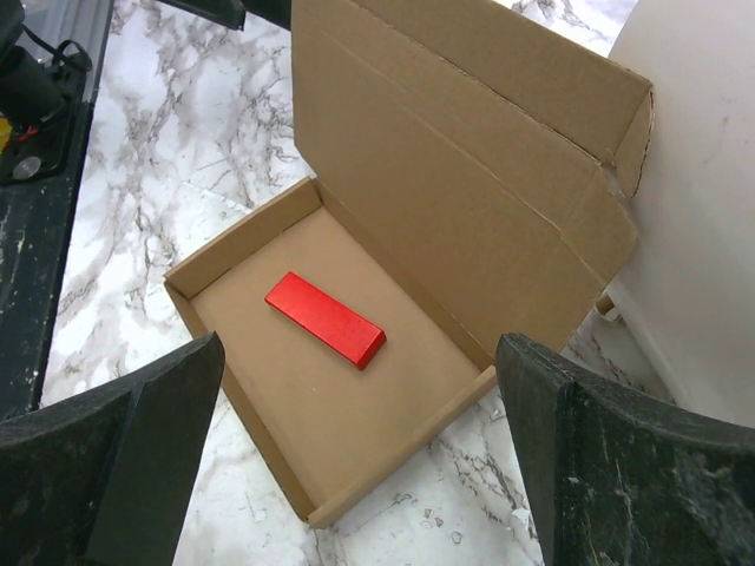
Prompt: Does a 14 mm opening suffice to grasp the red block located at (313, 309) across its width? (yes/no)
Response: no

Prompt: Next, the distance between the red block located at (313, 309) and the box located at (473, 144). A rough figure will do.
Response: roughly 159 mm

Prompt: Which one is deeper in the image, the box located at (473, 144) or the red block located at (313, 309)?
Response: the red block

